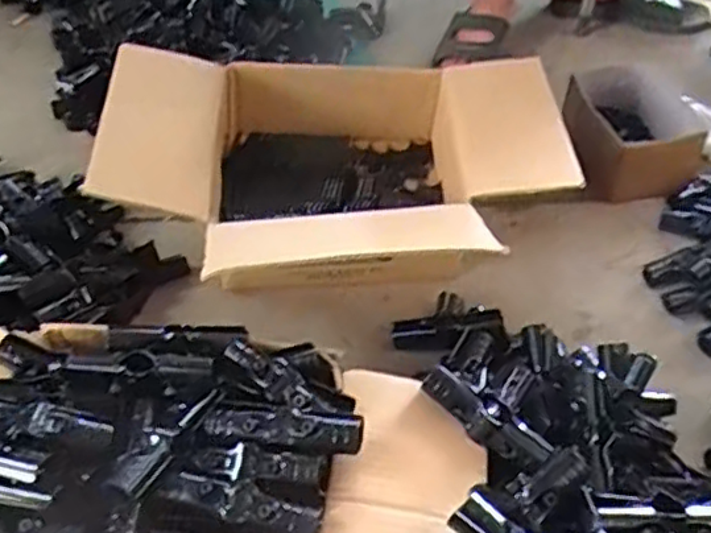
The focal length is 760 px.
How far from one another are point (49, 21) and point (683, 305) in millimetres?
1195

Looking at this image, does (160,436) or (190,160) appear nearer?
(160,436)

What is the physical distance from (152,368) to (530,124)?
2.079 feet

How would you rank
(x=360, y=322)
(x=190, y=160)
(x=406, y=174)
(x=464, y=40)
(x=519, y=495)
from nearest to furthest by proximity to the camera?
1. (x=519, y=495)
2. (x=190, y=160)
3. (x=360, y=322)
4. (x=406, y=174)
5. (x=464, y=40)

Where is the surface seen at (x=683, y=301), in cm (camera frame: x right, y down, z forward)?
(40.1, 4.3, 92.8)

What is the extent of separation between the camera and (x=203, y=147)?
0.912 meters

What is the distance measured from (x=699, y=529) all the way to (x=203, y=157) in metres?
0.651

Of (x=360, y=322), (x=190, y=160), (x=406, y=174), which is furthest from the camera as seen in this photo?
(x=406, y=174)

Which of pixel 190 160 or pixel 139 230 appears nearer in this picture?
pixel 190 160

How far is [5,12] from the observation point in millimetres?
1513

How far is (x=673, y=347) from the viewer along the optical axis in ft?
2.971

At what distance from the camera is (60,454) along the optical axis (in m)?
0.604

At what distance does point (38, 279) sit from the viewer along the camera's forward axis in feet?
2.870

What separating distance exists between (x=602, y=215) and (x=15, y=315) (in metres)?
0.775

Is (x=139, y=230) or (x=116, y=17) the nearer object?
(x=139, y=230)

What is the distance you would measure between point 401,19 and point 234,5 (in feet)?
1.347

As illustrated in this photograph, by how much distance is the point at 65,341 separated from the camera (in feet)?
2.435

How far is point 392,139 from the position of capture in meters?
1.113

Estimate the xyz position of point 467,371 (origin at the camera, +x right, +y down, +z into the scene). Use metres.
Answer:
(0.114, 0.107, 0.771)

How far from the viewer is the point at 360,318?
3.322 feet

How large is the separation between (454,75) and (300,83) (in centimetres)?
21.8

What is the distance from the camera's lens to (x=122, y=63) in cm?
90.8

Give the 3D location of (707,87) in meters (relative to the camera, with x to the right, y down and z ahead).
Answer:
(0.594, -0.301, 1.280)
